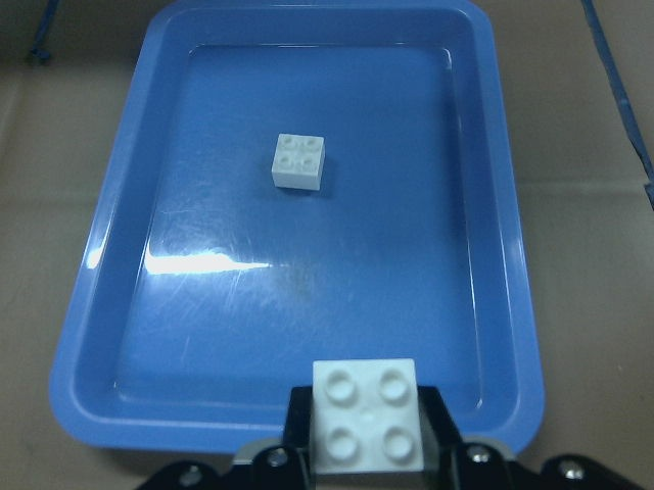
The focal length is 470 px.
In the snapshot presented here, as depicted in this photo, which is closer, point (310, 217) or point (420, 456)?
point (420, 456)

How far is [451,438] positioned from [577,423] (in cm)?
18.6

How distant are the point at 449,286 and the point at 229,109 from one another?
216 mm

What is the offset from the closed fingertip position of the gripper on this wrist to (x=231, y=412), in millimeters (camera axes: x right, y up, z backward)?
(-67, -35, -102)

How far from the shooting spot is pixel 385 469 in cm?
13.1

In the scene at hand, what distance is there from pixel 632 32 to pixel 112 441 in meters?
0.478

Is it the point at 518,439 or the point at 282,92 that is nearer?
the point at 518,439

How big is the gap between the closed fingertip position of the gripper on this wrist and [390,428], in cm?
2.5

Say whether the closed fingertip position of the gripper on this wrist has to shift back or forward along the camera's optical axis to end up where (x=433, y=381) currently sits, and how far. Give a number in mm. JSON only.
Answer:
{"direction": "forward", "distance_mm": 115}

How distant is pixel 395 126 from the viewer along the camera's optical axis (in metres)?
0.357

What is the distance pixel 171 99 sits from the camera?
1.223 feet

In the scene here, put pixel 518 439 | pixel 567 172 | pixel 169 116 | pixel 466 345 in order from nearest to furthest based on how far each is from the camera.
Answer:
pixel 518 439
pixel 466 345
pixel 567 172
pixel 169 116

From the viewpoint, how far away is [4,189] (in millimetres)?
350

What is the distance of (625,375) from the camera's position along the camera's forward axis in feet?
0.895

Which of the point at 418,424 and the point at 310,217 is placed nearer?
the point at 418,424

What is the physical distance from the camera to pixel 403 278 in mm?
304

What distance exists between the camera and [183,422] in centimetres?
24.4

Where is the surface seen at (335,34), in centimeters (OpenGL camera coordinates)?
(0.2, 17.1, -38.8)

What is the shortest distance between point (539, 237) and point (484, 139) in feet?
0.245

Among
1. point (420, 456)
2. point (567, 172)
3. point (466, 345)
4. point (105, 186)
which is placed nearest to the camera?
point (420, 456)

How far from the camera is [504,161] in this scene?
0.304m

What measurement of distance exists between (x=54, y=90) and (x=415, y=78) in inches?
11.70

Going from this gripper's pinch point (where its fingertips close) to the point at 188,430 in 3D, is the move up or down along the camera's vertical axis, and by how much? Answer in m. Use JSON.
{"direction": "down", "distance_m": 0.036}

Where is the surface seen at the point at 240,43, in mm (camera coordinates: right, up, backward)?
(-78, 168, -399)

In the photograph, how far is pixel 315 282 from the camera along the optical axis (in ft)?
1.002

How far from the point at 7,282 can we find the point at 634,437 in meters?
0.398

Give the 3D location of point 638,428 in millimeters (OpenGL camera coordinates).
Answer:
(169, -104, -260)
